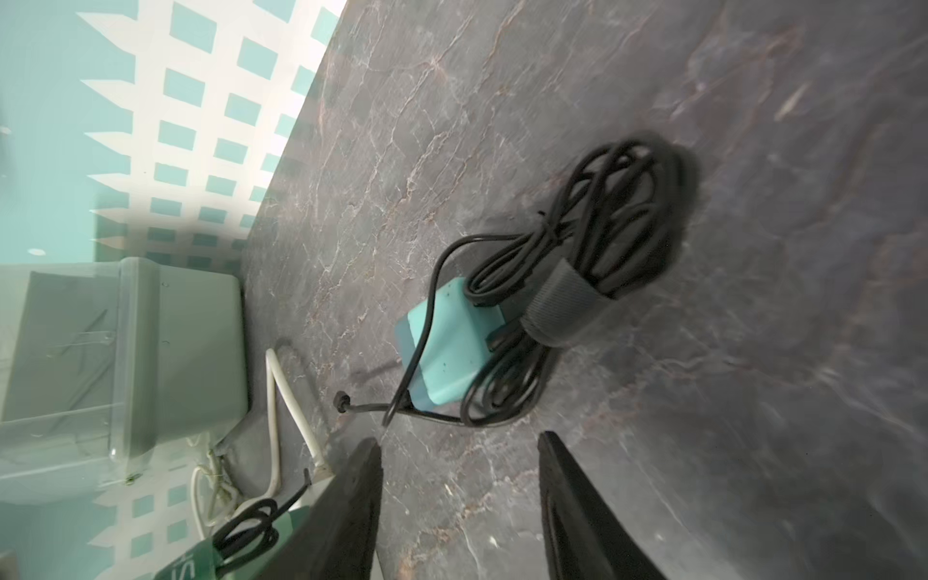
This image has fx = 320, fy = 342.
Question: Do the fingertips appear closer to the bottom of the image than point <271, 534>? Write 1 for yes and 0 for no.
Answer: 0

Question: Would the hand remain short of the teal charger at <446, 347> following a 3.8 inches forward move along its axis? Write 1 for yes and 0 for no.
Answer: 0

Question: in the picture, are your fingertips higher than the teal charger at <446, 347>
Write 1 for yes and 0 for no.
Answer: 0

